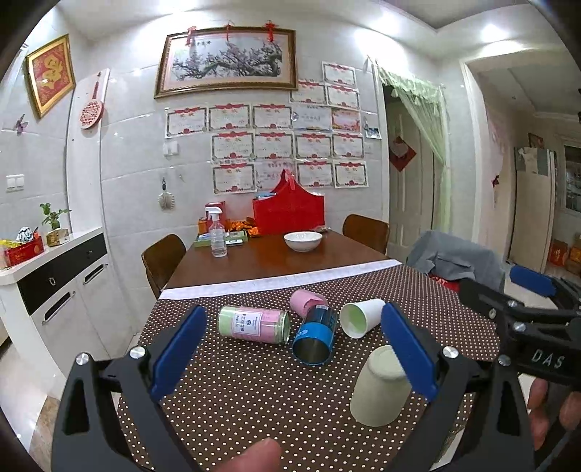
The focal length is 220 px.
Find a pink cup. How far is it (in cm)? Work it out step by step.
Location: (303, 298)
Endpoints: (292, 308), (317, 293)
Apparent size = √((317 − 292)² + (308 − 293)²) = 29 px
True size ≈ 6.6 cm
Distance = focal length × true size ÷ apparent size = 220 × 6.6 ÷ 29 = 50.1 cm
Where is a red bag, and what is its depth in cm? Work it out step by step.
Location: (293, 210)
Endpoints: (252, 205), (323, 196)
Apparent size = √((323 − 252)² + (205 − 196)²) = 72 px
True size ≈ 43.1 cm
Distance = focal length × true size ÷ apparent size = 220 × 43.1 ÷ 72 = 131.7 cm
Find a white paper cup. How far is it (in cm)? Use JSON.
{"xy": [354, 325], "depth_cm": 43.5}
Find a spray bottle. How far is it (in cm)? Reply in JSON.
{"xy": [216, 230], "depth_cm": 93.7}
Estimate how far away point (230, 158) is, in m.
1.32
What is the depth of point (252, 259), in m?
0.90
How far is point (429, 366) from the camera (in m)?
0.06
